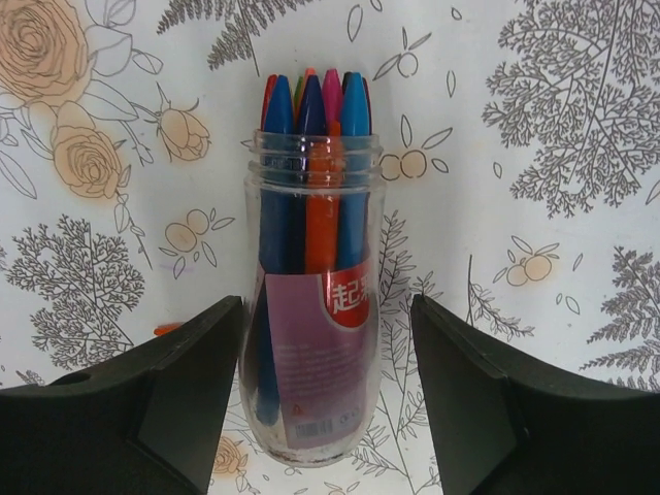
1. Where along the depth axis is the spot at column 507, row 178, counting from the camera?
13.8 cm
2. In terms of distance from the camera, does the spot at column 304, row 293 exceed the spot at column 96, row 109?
No
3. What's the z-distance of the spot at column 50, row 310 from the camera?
17.5 cm
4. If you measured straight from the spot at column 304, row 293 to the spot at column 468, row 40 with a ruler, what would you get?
9.2 cm
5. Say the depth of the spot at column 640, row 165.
13.3 cm
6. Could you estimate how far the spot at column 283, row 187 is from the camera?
11.5 cm
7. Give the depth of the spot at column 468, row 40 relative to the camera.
12.3 cm
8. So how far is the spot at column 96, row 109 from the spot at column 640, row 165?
18.6 cm
